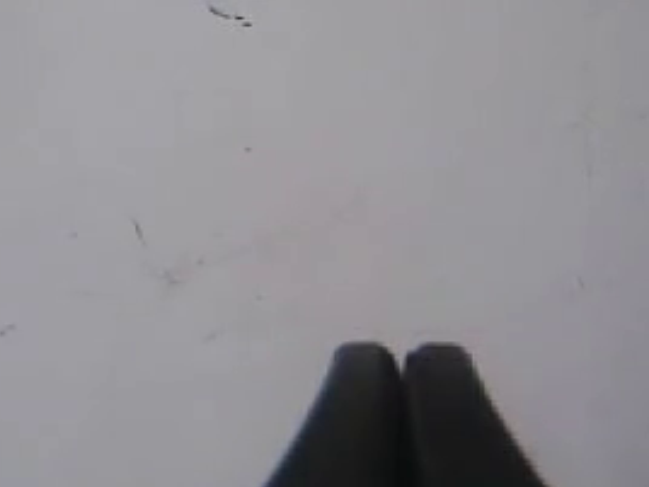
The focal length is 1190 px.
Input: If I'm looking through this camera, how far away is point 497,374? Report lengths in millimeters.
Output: About 242 mm from the camera.
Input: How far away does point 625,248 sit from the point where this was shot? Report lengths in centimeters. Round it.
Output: Looks like 26 cm.
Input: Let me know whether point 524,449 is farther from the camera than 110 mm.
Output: yes
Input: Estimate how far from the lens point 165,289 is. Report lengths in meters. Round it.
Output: Roughly 0.26 m.
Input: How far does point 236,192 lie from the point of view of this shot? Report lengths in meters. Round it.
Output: Close to 0.28 m.
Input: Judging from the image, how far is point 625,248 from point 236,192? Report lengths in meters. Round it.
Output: Roughly 0.09 m in a straight line.
